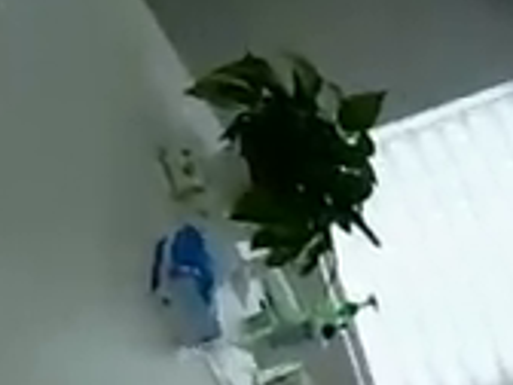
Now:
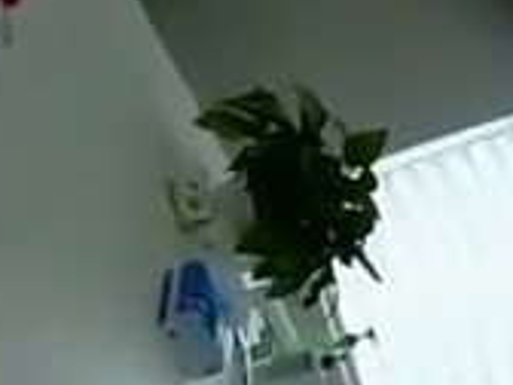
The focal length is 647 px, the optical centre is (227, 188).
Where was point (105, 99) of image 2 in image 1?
[91, 66]
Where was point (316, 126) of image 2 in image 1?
[310, 91]
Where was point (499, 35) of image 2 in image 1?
[494, 2]
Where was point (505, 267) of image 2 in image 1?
[506, 234]
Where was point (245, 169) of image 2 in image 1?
[239, 135]
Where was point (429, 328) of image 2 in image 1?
[431, 294]
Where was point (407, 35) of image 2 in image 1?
[402, 4]
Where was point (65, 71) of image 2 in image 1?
[49, 38]
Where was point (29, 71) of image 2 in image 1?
[9, 36]
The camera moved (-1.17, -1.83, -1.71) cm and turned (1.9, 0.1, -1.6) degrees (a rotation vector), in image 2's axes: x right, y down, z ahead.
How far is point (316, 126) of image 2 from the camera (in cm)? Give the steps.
Same point in image 1: (310, 91)
Lens distortion: small
With the camera's turn undone = (310, 91) rotated by (-1.9, -0.1, 1.6) degrees = (311, 115)
Disparity in y = 115 - 126 = -11 px
Pixels from centre = 115 - 188 = -73 px
Depth = (focal length * move down - pixels from centre * move ahead) / disparity = (647 * (-1.83) - (-73) * (-1.71)) / (-11) = (-1184.01 - 124.83) / (-11) = -1308.84 / (-11) = 119.0 cm
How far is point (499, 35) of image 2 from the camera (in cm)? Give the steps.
Same point in image 1: (494, 2)
Lens distortion: too large to triangulate
Estimated depth ≈ 267.0 cm
